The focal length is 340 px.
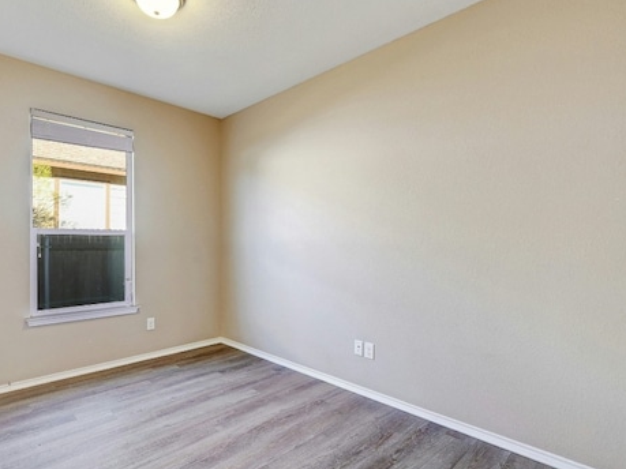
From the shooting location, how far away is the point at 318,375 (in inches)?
118

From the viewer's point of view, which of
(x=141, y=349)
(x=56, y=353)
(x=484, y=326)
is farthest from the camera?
(x=141, y=349)

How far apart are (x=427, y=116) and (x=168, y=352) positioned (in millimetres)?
3178

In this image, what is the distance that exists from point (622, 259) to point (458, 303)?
0.78m

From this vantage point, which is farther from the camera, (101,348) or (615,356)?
(101,348)

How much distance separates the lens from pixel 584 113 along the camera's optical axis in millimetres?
1934

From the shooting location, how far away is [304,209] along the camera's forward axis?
313 centimetres

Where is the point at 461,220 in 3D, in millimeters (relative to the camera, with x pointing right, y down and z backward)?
(902, -84, -2293)

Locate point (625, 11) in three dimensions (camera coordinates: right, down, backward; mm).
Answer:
(1435, -1039, -1850)

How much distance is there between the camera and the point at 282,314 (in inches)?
130

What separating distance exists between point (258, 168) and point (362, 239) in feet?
4.73

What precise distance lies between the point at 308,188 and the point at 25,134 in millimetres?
2355

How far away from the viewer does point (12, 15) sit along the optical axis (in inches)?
78.3

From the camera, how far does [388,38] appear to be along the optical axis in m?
2.57

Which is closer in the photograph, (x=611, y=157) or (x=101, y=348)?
(x=611, y=157)

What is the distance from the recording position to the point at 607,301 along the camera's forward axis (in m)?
1.87

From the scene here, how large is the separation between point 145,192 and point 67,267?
0.99m

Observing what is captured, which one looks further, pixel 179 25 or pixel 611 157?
pixel 179 25

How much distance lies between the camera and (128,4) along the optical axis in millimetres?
1989

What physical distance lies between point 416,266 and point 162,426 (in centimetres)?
198

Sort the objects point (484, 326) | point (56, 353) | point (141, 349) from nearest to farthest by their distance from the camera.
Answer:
point (484, 326) → point (56, 353) → point (141, 349)

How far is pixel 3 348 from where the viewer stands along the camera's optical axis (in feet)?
7.75

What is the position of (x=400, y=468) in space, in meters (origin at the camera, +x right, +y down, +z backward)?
(0.44, 1.24, -1.85)
